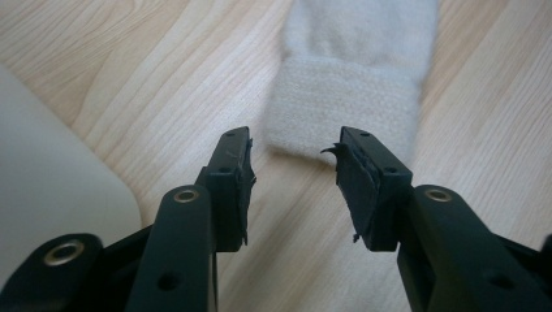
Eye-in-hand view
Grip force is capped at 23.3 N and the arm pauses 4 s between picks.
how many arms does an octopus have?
An octopus has eight arms.
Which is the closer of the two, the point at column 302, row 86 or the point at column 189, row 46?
point at column 302, row 86
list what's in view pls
Two black gripper fingers, a pale fabric piece with a knitted cuff, a smooth whitish object at the left and a wood-look surface.
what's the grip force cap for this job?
23.3 N
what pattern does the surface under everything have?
It has light and darker tan wood-grain streaks.
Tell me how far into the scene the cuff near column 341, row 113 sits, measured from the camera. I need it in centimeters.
14.6
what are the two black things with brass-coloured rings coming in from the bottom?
gripper fingers
